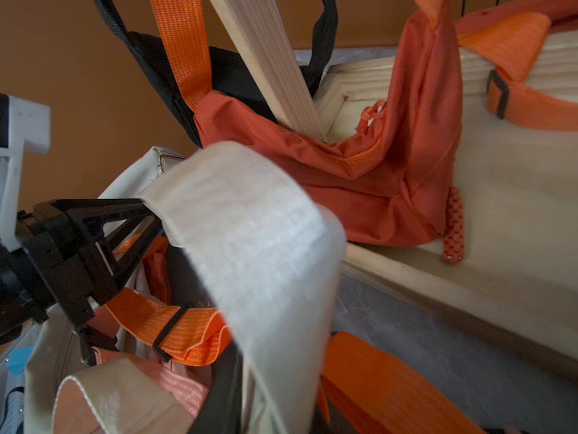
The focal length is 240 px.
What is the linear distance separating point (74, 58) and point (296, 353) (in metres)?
0.54

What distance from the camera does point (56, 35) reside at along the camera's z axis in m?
0.33

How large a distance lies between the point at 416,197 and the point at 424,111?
0.06m

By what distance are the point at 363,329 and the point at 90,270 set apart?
22.4 cm

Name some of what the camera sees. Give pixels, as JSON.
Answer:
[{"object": "strap", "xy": [257, 244]}]

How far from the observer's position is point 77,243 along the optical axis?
6.05 inches

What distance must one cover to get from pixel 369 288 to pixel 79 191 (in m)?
0.54

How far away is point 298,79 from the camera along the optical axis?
9.89 inches

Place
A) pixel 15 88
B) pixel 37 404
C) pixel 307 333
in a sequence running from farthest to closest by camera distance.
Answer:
pixel 15 88 > pixel 37 404 > pixel 307 333

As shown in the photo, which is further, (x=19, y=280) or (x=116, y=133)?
(x=116, y=133)

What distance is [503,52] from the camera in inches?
9.16

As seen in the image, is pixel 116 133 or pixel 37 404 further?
pixel 116 133

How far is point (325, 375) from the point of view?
12.0 centimetres

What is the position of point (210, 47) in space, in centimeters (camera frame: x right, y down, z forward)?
(-7.8, -15.5, 22.8)

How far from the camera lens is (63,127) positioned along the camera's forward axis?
378mm

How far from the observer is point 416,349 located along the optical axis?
0.689ft

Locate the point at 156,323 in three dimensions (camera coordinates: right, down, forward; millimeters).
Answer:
(-100, 75, 172)

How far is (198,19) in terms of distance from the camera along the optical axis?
0.602 feet
